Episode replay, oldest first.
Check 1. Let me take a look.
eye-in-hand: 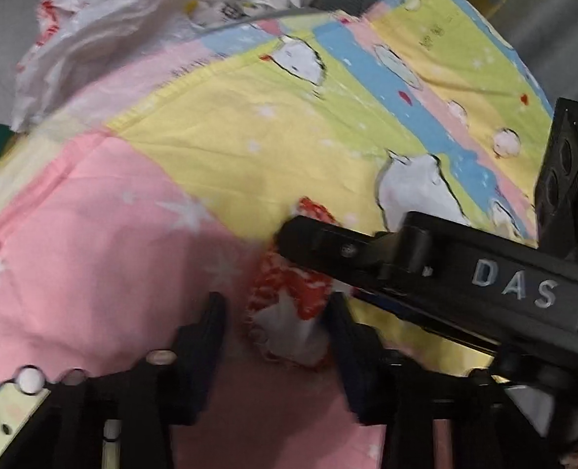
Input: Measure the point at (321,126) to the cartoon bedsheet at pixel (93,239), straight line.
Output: 172 mm
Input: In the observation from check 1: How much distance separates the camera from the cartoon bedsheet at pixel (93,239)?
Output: 107 mm
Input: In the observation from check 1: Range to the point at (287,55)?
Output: 233 mm
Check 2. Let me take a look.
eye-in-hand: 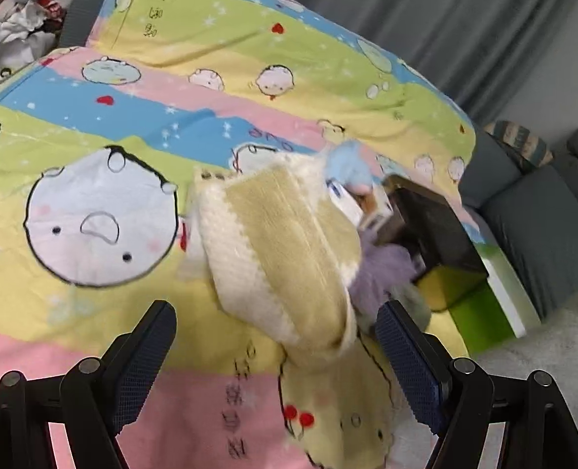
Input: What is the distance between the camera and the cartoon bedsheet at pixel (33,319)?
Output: 149 mm
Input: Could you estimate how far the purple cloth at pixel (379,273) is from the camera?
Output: 263 mm
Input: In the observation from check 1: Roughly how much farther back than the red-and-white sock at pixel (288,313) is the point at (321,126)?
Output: 107 mm
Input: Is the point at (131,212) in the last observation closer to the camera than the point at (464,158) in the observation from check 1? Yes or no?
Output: Yes
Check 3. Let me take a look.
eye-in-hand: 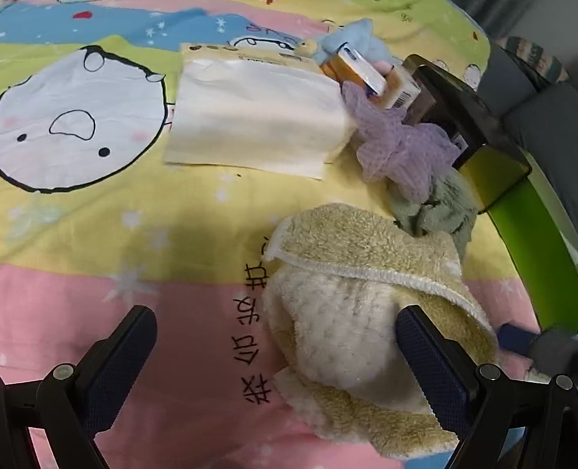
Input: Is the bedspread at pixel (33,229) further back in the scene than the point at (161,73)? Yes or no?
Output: No
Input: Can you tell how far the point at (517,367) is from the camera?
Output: 211 mm
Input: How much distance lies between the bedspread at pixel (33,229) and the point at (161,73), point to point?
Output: 177 mm
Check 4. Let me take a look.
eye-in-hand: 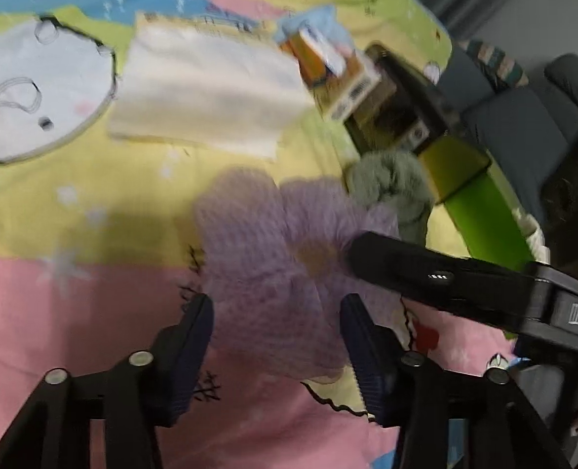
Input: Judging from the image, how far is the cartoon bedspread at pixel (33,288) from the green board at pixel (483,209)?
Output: 400 mm
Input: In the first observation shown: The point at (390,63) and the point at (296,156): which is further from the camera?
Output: The point at (390,63)
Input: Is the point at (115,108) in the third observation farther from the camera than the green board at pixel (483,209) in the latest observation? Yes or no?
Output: No
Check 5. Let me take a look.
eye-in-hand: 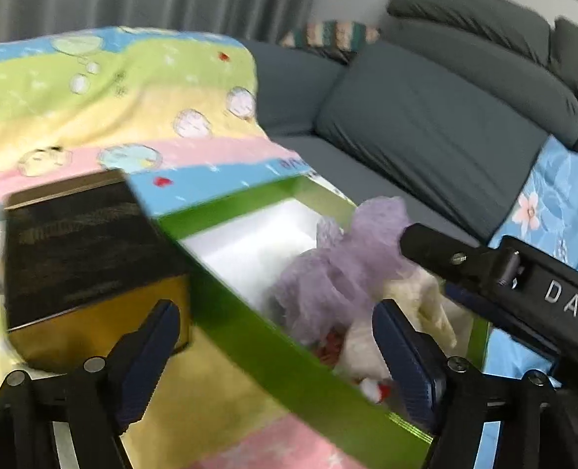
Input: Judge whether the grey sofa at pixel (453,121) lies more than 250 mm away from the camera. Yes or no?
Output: Yes
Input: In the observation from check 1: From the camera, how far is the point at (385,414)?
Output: 68 mm
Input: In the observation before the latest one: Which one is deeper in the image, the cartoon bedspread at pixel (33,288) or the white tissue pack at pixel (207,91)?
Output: The white tissue pack
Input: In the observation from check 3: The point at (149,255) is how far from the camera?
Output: 149 mm
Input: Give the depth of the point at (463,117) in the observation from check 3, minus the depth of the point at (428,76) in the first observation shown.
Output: -249 mm
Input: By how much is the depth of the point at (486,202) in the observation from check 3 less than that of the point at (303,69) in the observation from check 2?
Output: 247 mm
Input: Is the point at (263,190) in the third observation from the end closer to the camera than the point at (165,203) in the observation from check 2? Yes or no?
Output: Yes
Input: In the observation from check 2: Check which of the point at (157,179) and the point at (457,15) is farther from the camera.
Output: The point at (457,15)
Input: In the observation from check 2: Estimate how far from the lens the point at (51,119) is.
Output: 253 mm
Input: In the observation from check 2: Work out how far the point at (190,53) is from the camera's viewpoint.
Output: 469 mm
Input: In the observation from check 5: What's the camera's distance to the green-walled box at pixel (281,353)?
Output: 176 mm
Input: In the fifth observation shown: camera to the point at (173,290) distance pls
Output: 173 mm
